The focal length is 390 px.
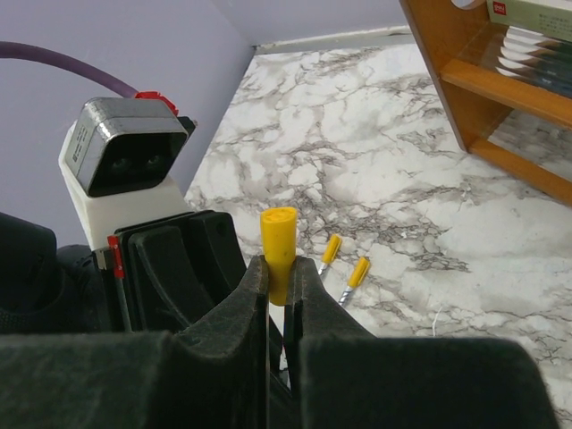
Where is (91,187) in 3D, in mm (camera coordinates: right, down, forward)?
(-85, -12, 174)

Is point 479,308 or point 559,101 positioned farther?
point 479,308

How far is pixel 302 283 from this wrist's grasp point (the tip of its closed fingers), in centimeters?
3.9

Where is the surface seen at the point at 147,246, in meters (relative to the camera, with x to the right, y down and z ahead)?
(-0.061, 0.014, 0.173)

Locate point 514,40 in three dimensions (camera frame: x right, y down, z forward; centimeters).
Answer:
(20.7, -15.8, 34.0)

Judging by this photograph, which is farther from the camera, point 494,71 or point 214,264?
point 494,71

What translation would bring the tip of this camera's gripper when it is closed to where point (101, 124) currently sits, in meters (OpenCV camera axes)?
(-0.074, -0.056, 0.010)

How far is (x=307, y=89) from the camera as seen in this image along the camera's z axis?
0.693 metres

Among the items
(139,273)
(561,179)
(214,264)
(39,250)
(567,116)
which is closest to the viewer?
(139,273)

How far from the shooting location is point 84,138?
6.56 inches

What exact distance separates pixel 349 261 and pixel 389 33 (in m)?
0.397

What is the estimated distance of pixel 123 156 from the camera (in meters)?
0.172

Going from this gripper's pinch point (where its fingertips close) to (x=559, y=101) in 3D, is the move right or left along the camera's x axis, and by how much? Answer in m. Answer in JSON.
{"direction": "right", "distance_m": 0.208}

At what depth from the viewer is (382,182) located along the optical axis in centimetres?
53.0

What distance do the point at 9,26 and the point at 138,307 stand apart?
0.593 meters

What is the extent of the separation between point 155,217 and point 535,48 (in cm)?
33.9

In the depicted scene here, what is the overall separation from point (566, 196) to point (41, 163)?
2.356 ft

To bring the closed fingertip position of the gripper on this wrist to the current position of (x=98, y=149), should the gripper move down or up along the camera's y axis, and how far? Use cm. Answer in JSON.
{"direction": "up", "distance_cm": 4.6}

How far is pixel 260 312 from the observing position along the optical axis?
0.305 ft

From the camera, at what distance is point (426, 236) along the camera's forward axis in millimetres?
466

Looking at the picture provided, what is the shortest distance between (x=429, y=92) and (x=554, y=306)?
1.065 feet

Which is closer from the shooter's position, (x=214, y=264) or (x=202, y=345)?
(x=202, y=345)

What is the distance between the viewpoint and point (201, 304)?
0.594 ft

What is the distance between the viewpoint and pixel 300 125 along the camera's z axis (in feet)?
2.187

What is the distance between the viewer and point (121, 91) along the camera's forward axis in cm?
18.7

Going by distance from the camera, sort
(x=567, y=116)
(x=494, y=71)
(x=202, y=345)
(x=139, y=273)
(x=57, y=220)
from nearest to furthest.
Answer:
(x=202, y=345), (x=139, y=273), (x=567, y=116), (x=494, y=71), (x=57, y=220)

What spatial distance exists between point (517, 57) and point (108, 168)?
34.5 cm
